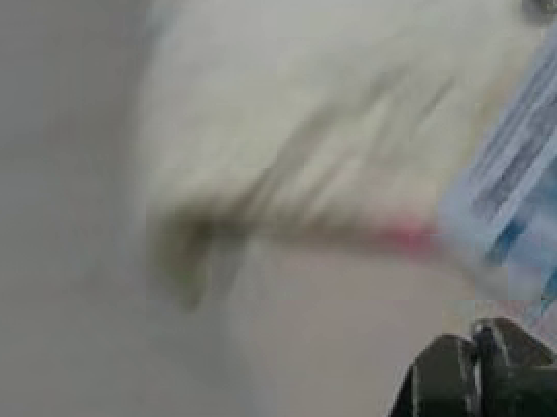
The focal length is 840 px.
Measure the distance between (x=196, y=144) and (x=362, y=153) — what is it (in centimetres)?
8.4

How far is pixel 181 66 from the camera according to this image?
0.462m

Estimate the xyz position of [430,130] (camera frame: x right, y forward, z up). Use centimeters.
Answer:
(7.3, 40.1, 3.7)

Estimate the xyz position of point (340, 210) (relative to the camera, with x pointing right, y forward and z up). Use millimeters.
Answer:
(30, 407, -1)

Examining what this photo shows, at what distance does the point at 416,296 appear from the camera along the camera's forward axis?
1.307 feet

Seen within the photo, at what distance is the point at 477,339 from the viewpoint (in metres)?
0.103

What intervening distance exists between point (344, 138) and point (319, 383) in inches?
4.55

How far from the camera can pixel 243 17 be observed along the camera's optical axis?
0.449m

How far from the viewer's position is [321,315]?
0.409 m

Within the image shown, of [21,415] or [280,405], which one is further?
[21,415]

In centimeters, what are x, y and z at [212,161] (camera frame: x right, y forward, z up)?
(-3.0, 42.6, 2.2)

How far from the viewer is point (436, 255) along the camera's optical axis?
403mm

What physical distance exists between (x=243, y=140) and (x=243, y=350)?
0.101 metres

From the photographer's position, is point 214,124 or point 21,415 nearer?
point 214,124

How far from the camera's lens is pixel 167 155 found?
1.473 ft

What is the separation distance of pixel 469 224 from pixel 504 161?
0.109 feet

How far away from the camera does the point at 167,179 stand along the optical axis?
44.2 cm

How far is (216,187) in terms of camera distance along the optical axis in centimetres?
41.9

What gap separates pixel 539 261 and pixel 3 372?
2.229 ft

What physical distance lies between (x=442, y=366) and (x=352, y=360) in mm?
310
